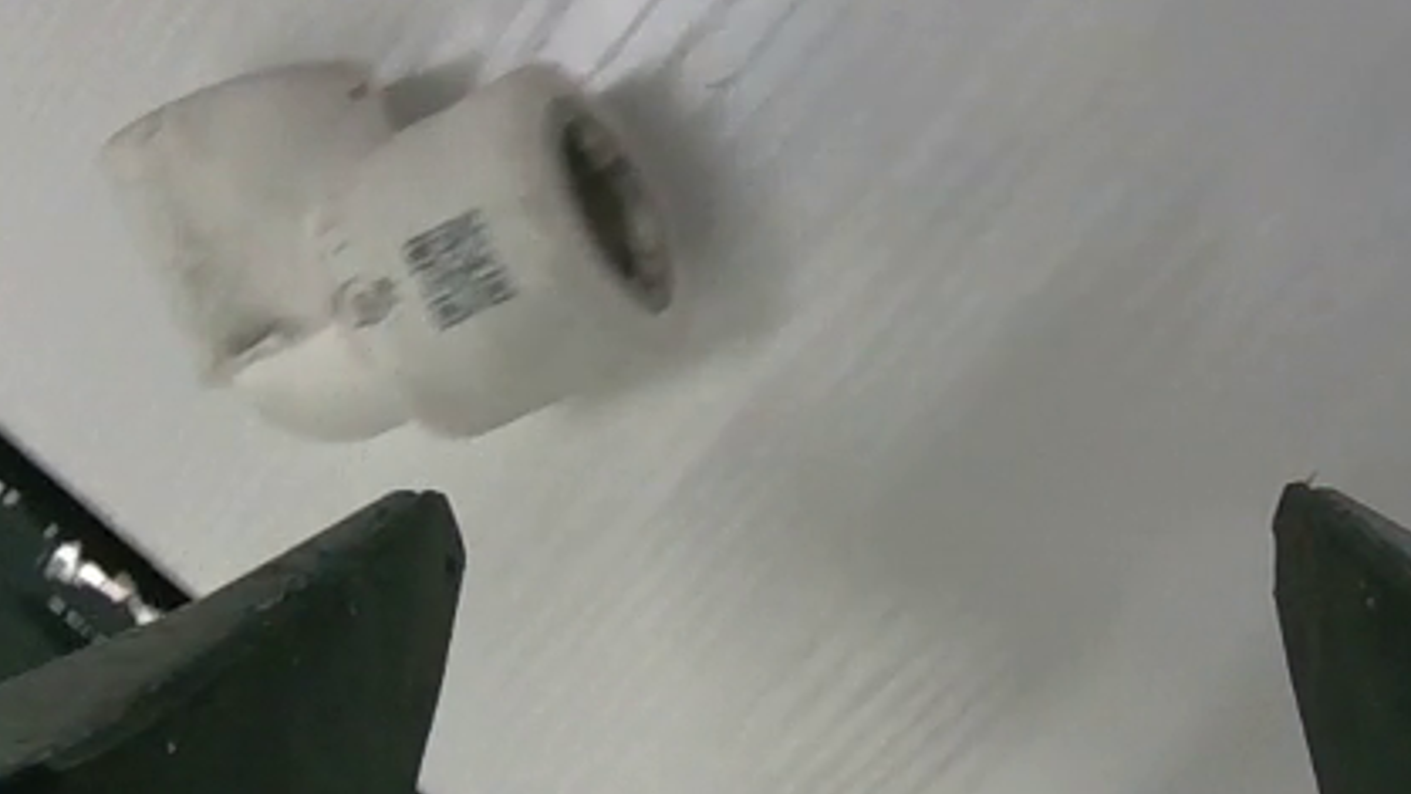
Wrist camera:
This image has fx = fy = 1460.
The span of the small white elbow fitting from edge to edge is 5.5 centimeters.
